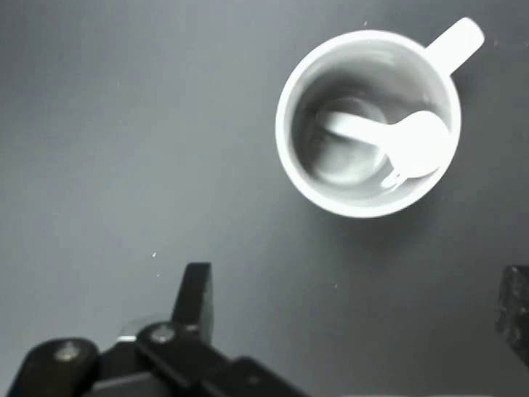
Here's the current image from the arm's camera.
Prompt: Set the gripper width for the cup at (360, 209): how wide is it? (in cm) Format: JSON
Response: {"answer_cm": 8}

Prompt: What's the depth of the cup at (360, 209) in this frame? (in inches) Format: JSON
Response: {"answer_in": 10}

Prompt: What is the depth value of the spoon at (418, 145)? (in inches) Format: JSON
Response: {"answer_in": 10}

